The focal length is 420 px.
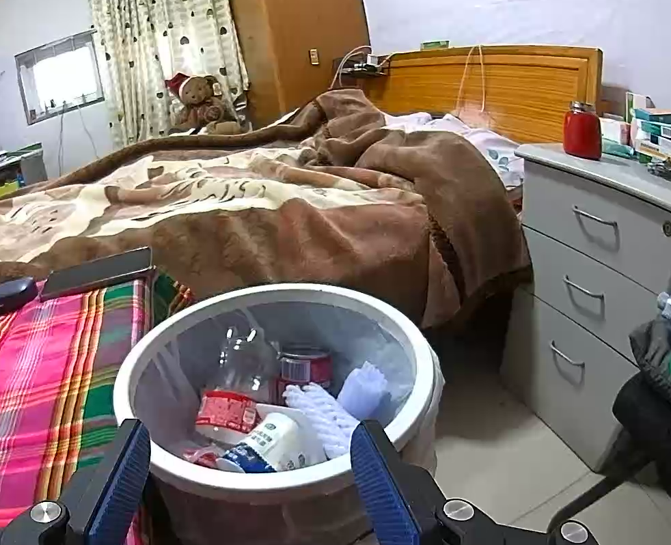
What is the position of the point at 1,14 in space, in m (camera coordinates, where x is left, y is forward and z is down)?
(2.038, 1.746, -1.873)

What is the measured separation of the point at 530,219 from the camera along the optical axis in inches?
31.68

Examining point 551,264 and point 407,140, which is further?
point 407,140

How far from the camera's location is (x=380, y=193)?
0.883 m

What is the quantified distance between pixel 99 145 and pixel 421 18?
82.44 inches

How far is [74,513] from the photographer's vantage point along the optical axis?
0.197 ft

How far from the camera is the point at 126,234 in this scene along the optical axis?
2.320 feet

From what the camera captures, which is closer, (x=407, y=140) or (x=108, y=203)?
(x=407, y=140)

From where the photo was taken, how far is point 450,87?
4.669ft

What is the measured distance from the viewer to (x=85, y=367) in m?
0.314

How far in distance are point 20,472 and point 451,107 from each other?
5.209 feet

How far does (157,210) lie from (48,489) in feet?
2.937

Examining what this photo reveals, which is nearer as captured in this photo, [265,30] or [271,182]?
[271,182]

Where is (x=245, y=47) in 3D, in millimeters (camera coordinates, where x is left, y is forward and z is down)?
(475, 2298, -1403)

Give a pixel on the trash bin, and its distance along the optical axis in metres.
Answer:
(147, 363), 0.318 metres

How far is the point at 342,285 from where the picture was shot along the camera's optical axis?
2.453 feet

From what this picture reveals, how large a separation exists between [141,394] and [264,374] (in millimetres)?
105

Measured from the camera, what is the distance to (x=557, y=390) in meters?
0.806
